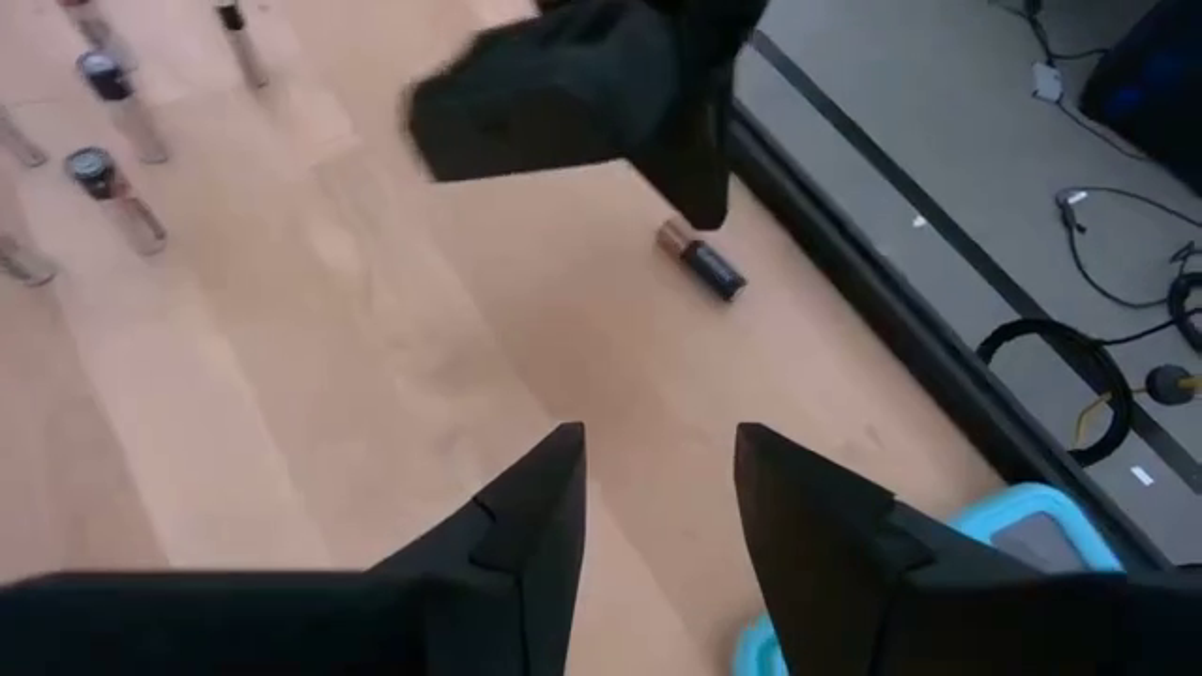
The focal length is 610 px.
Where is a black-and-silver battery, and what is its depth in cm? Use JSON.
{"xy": [94, 171], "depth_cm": 21.4}
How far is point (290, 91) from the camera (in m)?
0.307
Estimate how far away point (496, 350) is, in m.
0.262
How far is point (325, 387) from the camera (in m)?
0.243
